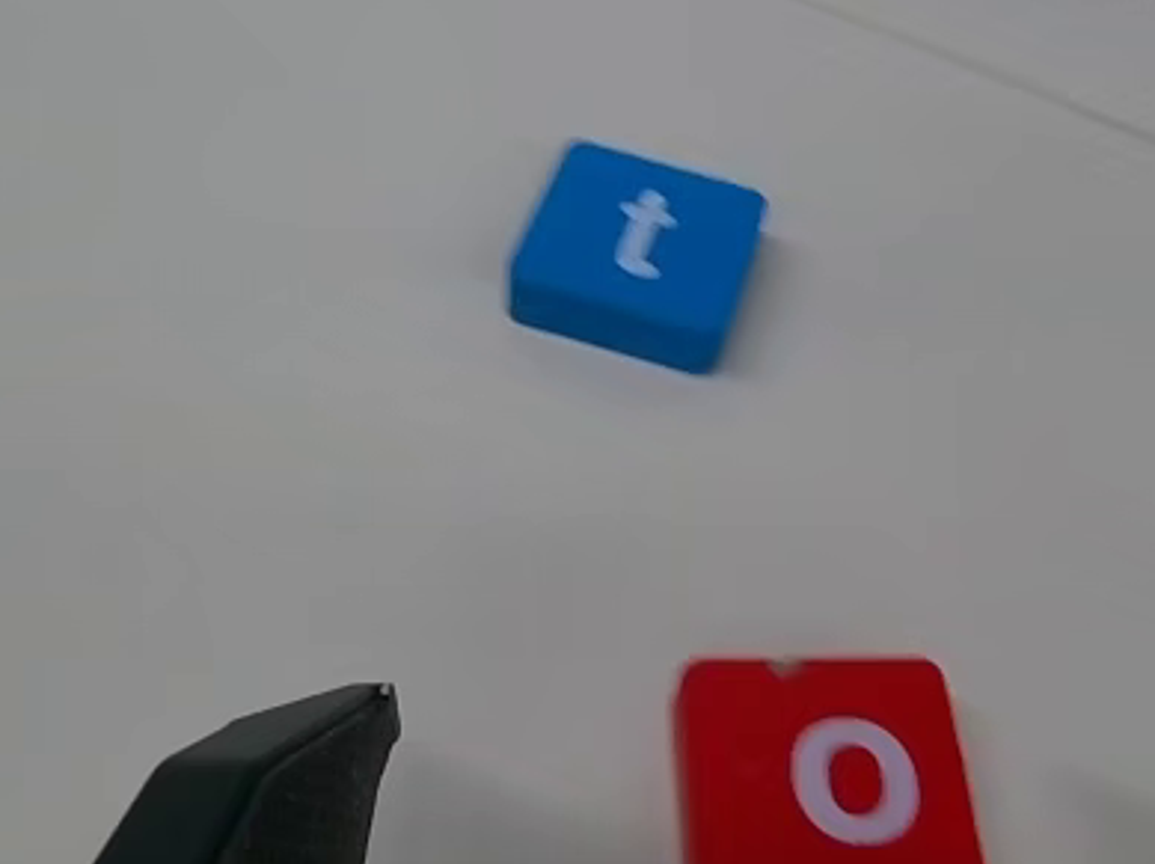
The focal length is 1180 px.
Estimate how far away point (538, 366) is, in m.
0.168
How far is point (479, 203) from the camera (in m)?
0.182
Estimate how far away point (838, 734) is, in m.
0.130
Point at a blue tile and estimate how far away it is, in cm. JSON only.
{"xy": [633, 262], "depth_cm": 17.0}
